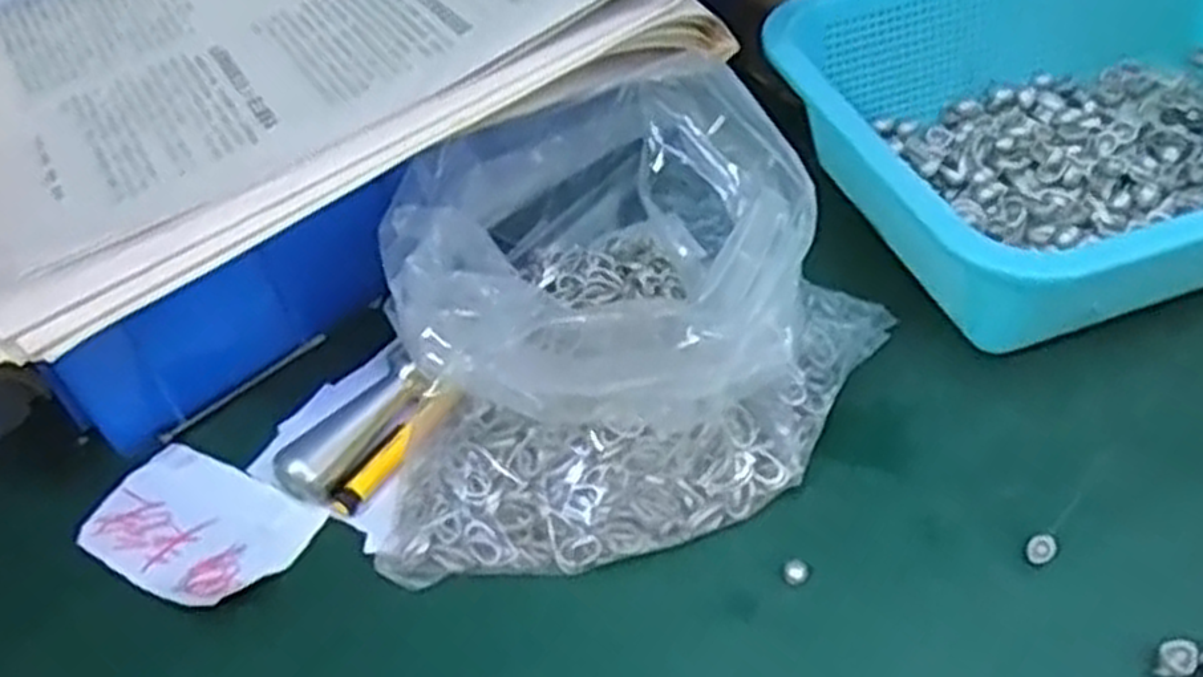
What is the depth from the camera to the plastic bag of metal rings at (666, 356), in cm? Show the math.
Edges: (635, 79), (635, 557)
Real span across the line of sight ~ 16.6 cm
Span in the image = 557 - 79 = 478 px
Focal length ~ 1060 px
Distance = focal length * real span / span in the image = 1060 * 16.6 / 478 = 36.8 cm
